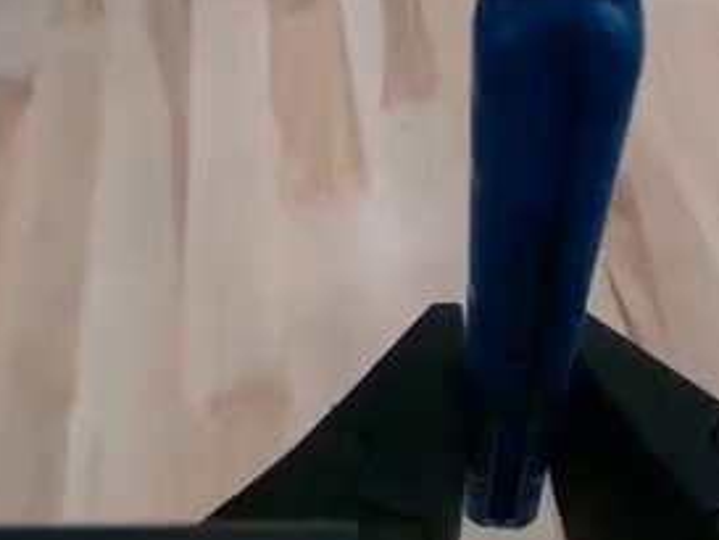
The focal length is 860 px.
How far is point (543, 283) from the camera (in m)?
0.073
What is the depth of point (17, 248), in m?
0.399
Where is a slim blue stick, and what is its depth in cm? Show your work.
Position in the image: (543, 80)
Endpoints: (473, 123), (625, 134)
Apparent size = sqrt((625 - 473)^2 + (134 - 123)^2) = 152 px
True size ≈ 1.1 cm
Distance from the camera = focal length * true size / apparent size = 860 * 1.1 / 152 = 6.2 cm
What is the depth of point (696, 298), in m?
0.331
